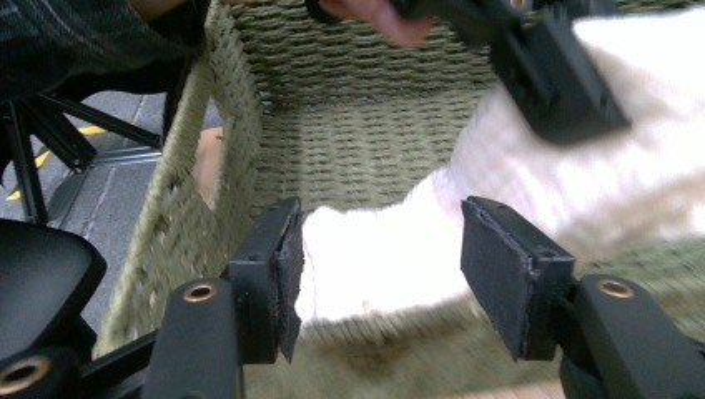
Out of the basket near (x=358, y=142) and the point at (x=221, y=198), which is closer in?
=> The point at (x=221, y=198).
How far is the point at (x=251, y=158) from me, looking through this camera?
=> 29.3 cm.
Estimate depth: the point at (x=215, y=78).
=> 23.1 cm.
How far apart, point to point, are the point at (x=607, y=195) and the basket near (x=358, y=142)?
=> 21.4 cm.
